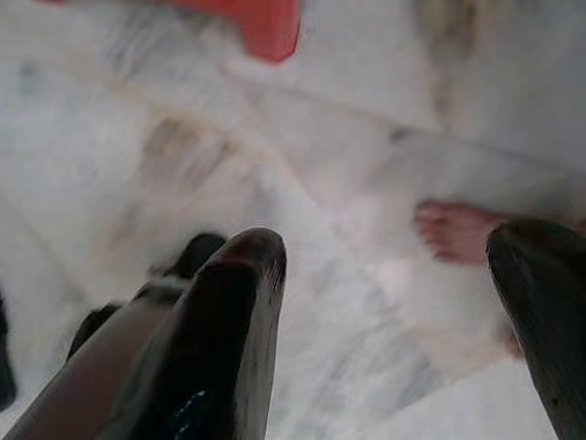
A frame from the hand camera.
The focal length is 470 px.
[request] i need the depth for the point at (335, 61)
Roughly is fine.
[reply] 61 centimetres from the camera.
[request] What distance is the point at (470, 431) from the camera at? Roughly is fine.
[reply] Approximately 67 centimetres.
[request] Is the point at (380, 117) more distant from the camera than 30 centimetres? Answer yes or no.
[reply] Yes
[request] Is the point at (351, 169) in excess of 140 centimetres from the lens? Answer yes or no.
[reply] No
